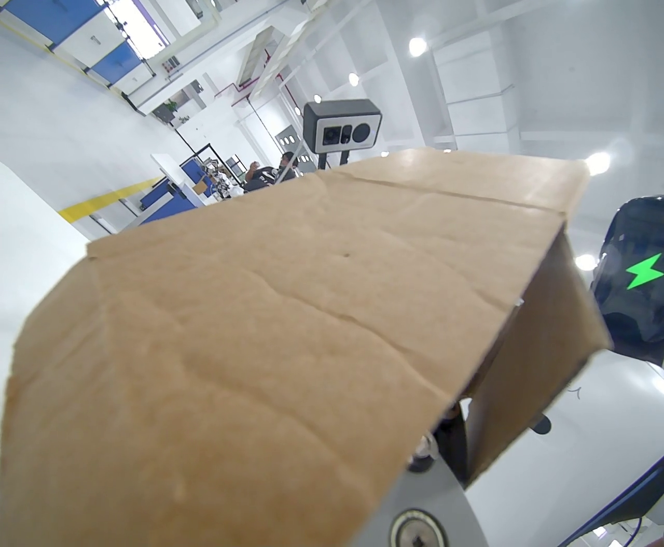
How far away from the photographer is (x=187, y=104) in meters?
4.678

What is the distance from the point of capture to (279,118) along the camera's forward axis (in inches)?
167.84

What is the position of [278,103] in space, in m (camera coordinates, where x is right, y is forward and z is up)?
(-0.794, 4.331, 3.152)

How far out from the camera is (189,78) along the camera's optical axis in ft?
15.635

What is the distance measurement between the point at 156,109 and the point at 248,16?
259.5cm

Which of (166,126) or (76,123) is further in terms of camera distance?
(166,126)

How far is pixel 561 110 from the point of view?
250.9 cm

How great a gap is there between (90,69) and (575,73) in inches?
290.72

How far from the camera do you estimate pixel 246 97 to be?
4507 millimetres

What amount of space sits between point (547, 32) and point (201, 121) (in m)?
5.001

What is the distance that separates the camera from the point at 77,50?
3.460 meters

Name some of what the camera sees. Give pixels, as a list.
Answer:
- carton [289,321]

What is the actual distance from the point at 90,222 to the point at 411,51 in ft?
14.680

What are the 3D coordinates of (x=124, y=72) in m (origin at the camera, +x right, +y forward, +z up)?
(-4.057, 4.629, 4.248)

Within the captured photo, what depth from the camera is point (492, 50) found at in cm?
256.1

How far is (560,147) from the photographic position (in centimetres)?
275.4

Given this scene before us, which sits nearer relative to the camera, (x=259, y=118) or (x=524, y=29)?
(x=524, y=29)

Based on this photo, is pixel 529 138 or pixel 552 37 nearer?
pixel 552 37
